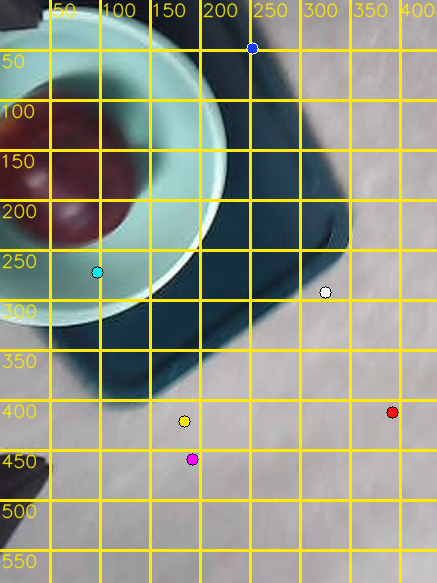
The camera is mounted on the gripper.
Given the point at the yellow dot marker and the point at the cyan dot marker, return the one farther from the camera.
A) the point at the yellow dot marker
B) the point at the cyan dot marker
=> A) the point at the yellow dot marker
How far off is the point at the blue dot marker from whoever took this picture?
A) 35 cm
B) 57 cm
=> A) 35 cm
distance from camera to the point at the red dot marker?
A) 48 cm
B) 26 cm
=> A) 48 cm
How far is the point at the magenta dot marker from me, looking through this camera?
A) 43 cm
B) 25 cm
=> A) 43 cm
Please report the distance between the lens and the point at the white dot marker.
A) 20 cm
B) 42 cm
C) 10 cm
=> B) 42 cm
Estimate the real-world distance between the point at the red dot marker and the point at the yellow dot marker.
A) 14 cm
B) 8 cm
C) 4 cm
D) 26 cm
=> A) 14 cm
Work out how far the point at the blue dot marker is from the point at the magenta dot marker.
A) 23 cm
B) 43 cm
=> A) 23 cm
